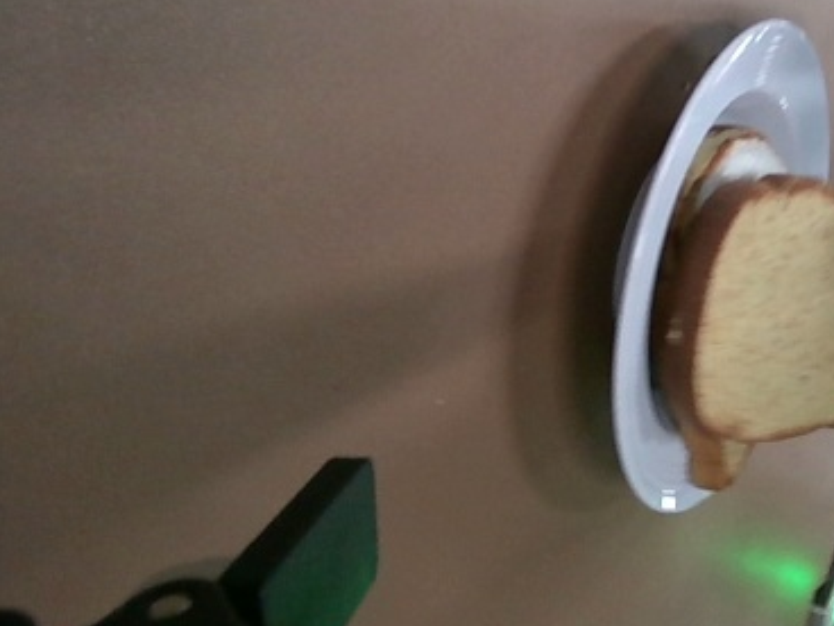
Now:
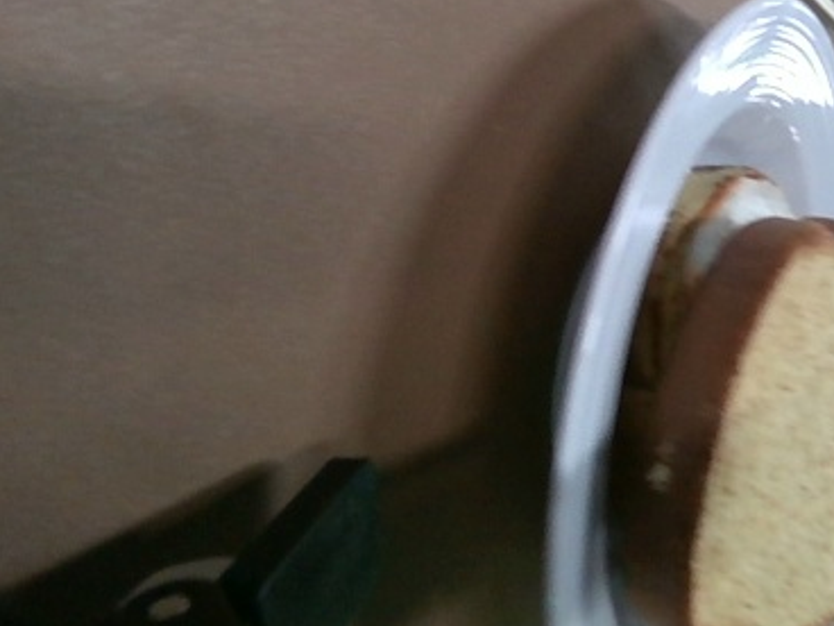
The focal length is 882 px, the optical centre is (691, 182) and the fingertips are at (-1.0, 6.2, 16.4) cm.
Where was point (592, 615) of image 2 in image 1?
[642, 409]
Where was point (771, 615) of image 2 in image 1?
[761, 417]
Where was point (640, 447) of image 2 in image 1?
[663, 318]
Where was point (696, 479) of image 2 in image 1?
[693, 336]
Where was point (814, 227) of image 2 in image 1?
[760, 186]
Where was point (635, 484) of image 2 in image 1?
[662, 339]
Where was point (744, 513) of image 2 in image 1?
[730, 355]
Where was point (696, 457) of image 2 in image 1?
[692, 324]
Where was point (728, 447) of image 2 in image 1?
[712, 318]
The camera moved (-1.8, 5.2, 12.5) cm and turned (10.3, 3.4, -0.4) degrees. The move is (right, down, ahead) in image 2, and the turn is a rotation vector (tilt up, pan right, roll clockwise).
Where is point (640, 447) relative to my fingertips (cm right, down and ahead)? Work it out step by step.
Match in image 1: (663, 318)
Lens distortion: small
With the camera's turn undone = (663, 318) rotated by (-10.3, -3.4, 0.4) degrees = (606, 487)
Disparity in y = 487 − 447 = 40 px
Pixels from centre = 487 − 182 = 305 px
Depth = (focal length × move down − pixels from centre × move ahead) / disparity = (882 × 5.2 − 305 × 12.5) / 40 = (4586.4 − 3812.5) / 40 = 773.9 / 40 = 19.3 cm
Right of the camera = (x − centre x) × depth / focal length = (640 − 691) × 19.3 / 882 = -1.1 cm
Down from the camera = (y − centre y) × depth / focal length = (447 − 182) × 19.3 / 882 = 5.8 cm
Offset = (right, down, depth) − fingertips = (-1.1, 5.8, 19.3) − (-1.0, 6.2, 16.4) = (-0.1, -0.4, 2.9) cm
Would closing now pinch that exact spot? no
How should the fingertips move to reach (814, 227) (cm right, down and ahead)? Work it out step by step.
Match in image 1: (760, 186)
Lens distortion: small
With the camera's turn undone = (760, 186) rotated by (-10.3, -3.4, 0.4) degrees = (708, 347)
Disparity in y = 347 − 227 = 120 px
Pixels from centre = 347 − 182 = 165 px
Depth = (focal length × move down − pixels from centre × move ahead) / disparity = (882 × 5.2 − 165 × 12.5) / 120 = (4586.4 − 2062.5) / 120 = 2523.9 / 120 = 21.0 cm
Right of the camera = (x − centre x) × depth / focal length = (814 − 691) × 21.0 / 882 = 2.9 cm
Down from the camera = (y − centre y) × depth / focal length = (227 − 182) × 21.0 / 882 = 1.1 cm
Offset = (right, down, depth) − fingertips = (2.9, 1.1, 21.0) − (-1.0, 6.2, 16.4) = (3.9, -5.1, 4.6) cm
Would closing now pinch that exact spot? no
